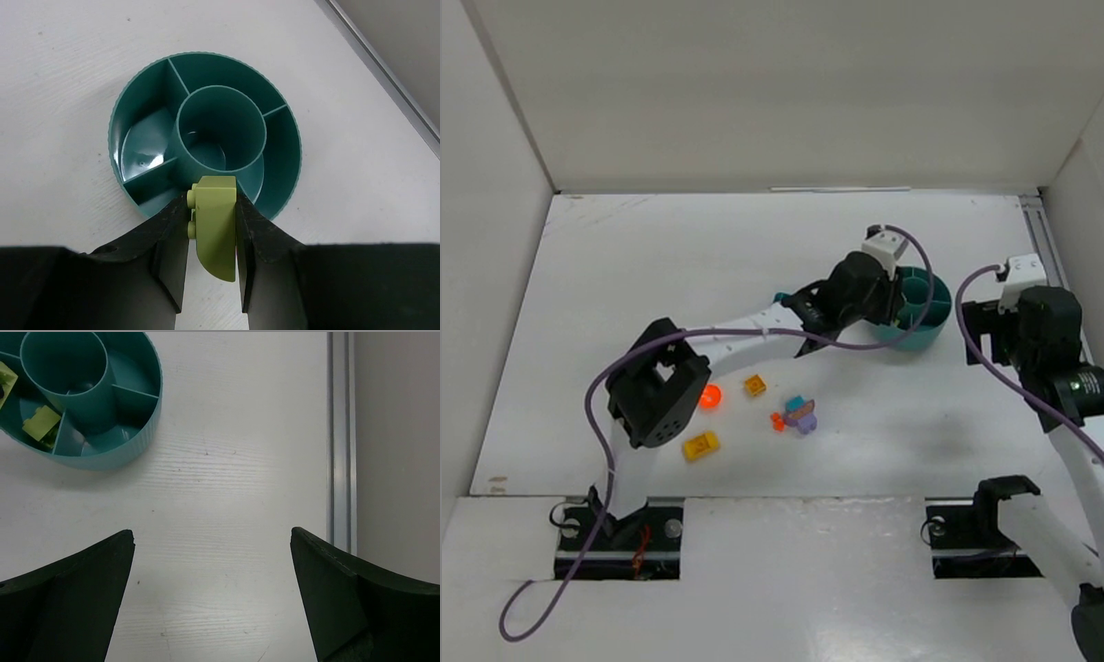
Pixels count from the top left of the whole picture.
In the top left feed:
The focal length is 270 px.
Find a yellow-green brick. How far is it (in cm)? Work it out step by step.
Location: (216, 238)
Edges: (213, 275), (214, 176)
Apparent span = √((214 − 213)² + (275 − 176)²) = 99 px
True span ≈ 5.1 cm
Depth = focal length × true span / apparent span = 270 × 5.1 / 99 = 13.9 cm
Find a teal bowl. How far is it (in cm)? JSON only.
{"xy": [118, 117], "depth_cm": 19.8}
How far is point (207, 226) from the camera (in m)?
0.129
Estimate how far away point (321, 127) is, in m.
0.350
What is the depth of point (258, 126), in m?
0.192
